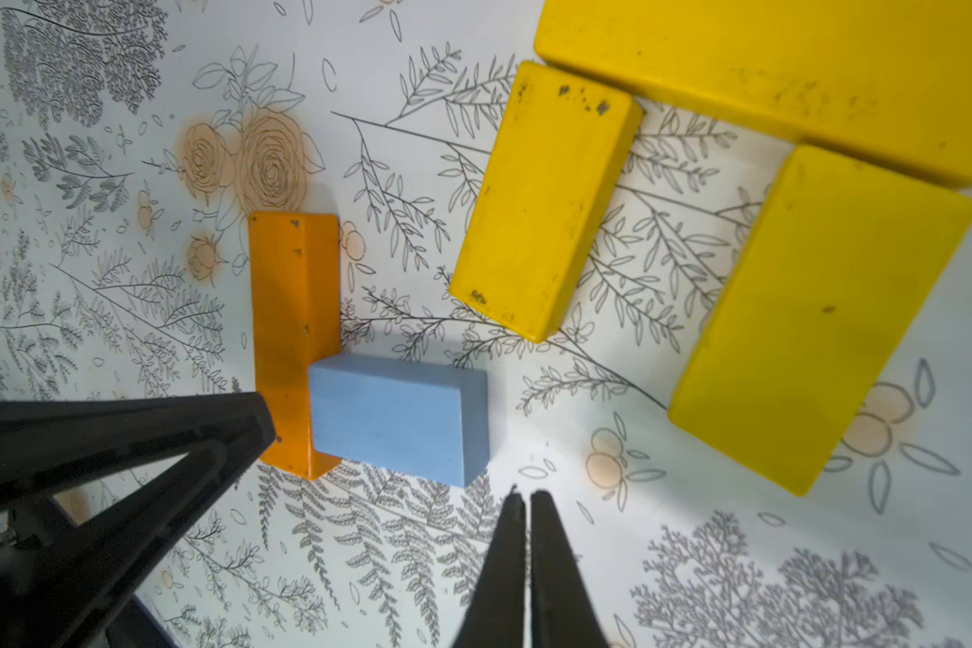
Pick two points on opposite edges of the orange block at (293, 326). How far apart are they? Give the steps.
Real size ≈ 8.6 cm
Opposite edges: (293, 213), (295, 473)
Size in the image = sqrt((295 - 293)^2 + (473 - 213)^2) = 260 px
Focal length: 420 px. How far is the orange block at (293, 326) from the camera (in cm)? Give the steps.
Depth = focal length * real size / size in the image = 420 * 8.6 / 260 = 13.9 cm
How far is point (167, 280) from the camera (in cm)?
19.5
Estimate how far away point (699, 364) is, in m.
0.092
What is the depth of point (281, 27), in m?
0.151
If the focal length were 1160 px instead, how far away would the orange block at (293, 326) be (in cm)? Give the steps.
Depth = focal length * real size / size in the image = 1160 * 8.6 / 260 = 38.4 cm
